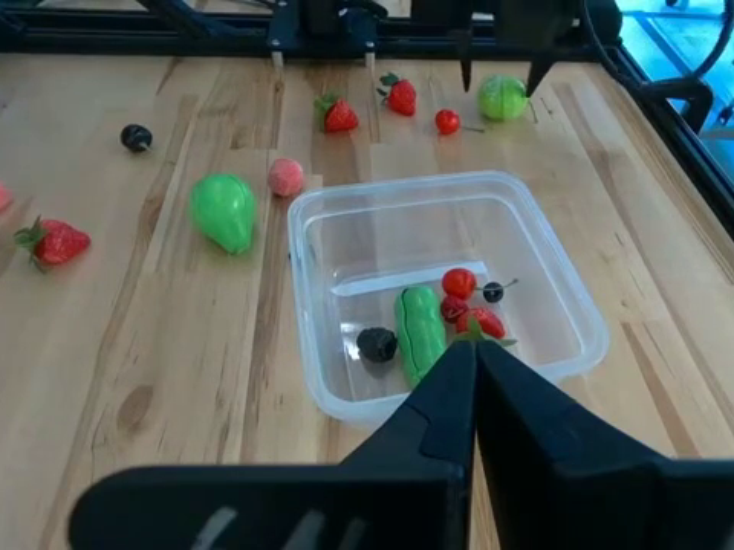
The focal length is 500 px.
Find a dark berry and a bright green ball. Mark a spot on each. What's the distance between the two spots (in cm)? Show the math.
Dark berry: at (376, 338), depth ≈ 32.7 cm
Bright green ball: at (502, 97), depth ≈ 51.8 cm
Offset across the image ≈ 25.3 cm
Depth offset = 51.8 - 32.7 = 19.1 cm
Total distance = √(offset across the image² + depth offset²) = √(25.3² + 19.1²) = 31.7 cm
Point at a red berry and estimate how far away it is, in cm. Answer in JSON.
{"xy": [457, 280], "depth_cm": 35.9}
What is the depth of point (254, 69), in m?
0.566
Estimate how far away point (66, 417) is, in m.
0.294
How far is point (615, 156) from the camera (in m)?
0.517
